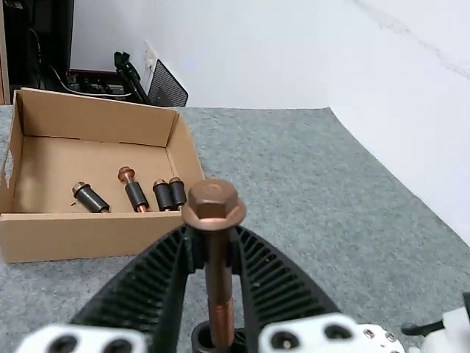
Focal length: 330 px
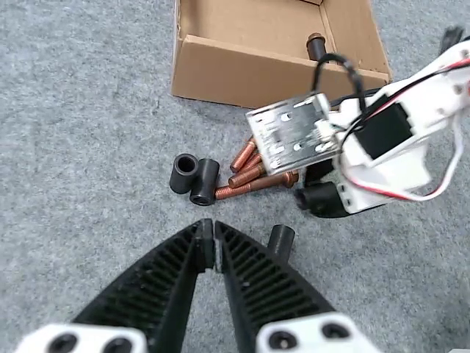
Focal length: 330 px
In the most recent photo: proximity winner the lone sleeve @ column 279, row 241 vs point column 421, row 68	lone sleeve @ column 279, row 241
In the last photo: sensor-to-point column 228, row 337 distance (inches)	8.5
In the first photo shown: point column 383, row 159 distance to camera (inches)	25.6
